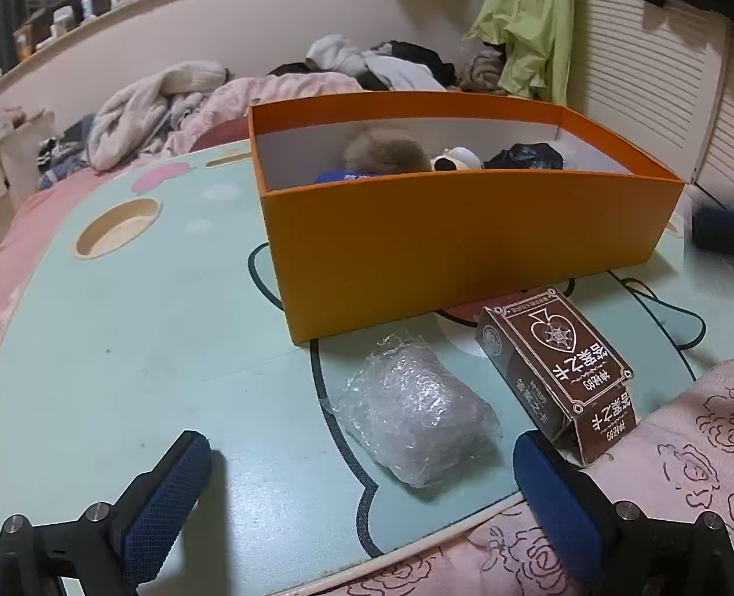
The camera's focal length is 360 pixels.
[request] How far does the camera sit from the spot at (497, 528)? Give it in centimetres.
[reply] 8.6 cm.
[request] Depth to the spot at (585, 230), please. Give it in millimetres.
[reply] 147 mm.
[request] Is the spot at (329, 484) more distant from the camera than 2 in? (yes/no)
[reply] Yes.
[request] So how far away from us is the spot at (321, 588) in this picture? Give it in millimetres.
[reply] 76 mm.
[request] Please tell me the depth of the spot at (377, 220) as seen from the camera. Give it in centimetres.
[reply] 11.2 cm.
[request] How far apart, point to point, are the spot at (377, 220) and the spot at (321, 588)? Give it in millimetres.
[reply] 114 mm.
